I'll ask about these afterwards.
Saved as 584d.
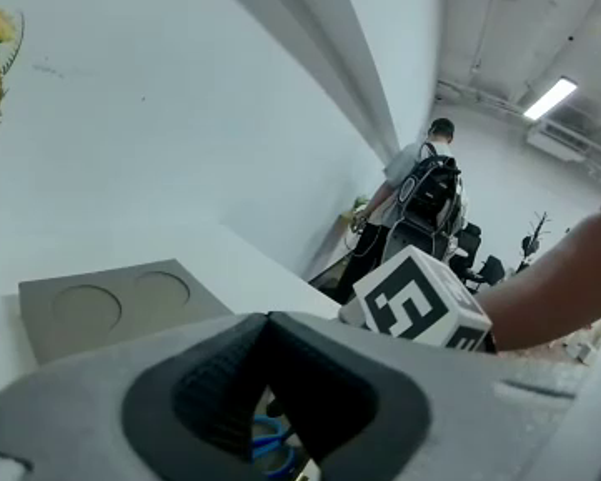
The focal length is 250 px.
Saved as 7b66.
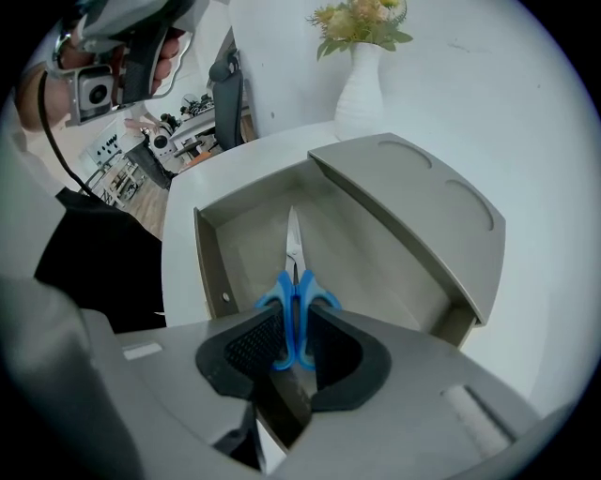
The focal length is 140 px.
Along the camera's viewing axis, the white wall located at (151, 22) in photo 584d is 29 centimeters out.
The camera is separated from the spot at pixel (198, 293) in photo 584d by 36 centimeters.
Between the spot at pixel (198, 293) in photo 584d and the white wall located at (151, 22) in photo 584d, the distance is 47 centimeters.
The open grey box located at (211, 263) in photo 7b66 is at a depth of 12 centimeters.
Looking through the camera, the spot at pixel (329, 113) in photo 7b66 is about 44 centimeters away.
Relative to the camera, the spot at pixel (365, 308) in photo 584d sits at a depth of 21 centimeters.
